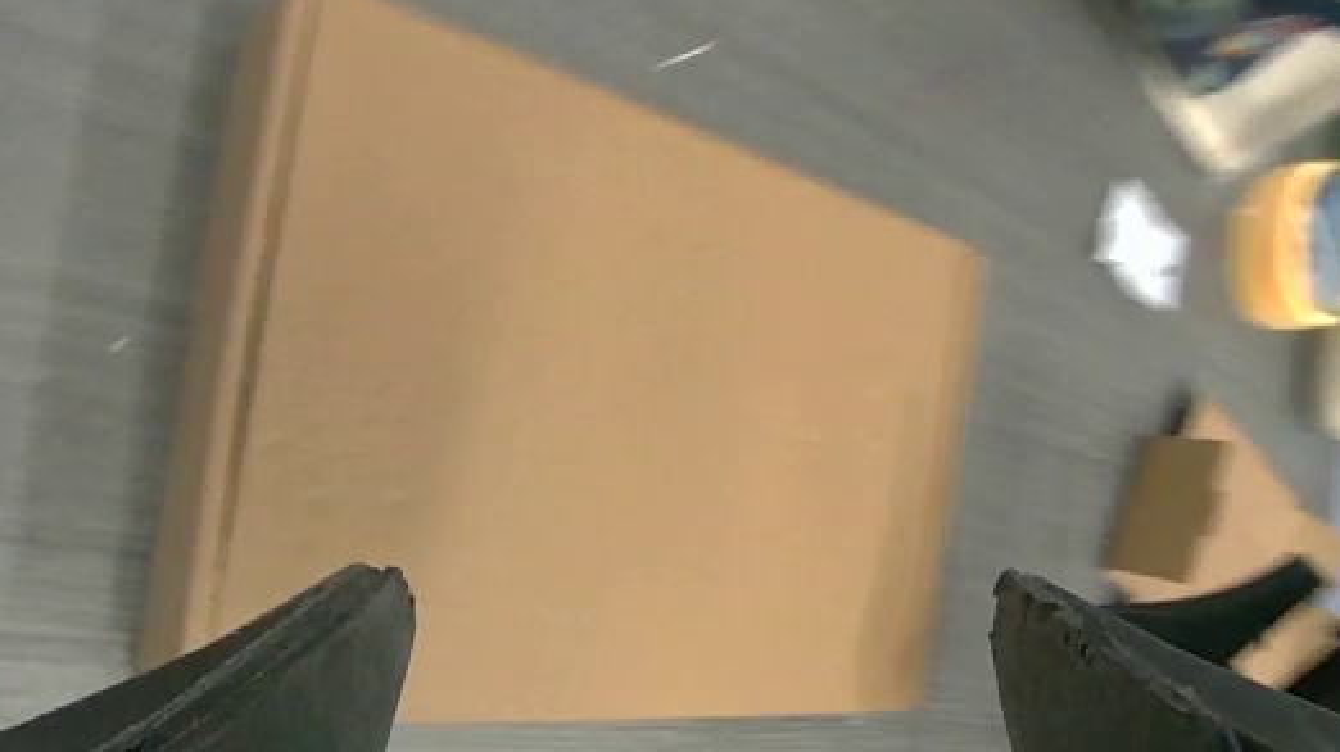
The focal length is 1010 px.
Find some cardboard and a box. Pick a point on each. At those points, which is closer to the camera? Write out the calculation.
Cardboard: pixel (545, 350), depth ≈ 28.0 cm
Box: pixel (1207, 514), depth ≈ 55.0 cm
Depths: 28.0 < 55.0
Closer to the camera: cardboard
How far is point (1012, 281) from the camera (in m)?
0.51
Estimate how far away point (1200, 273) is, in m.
0.62
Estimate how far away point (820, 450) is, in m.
0.35
